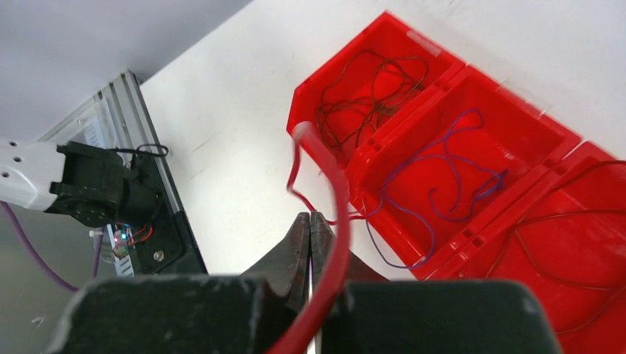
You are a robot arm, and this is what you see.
1. Give me the depth of the red plastic bin at pixel (344, 80). Give it in millimetres. No need to be exact.
392 millimeters
2. side-to-side offset of the red plastic bin at pixel (344, 80) from fingertips
Give it in millimetres. No need to be exact.
right: 43 millimeters
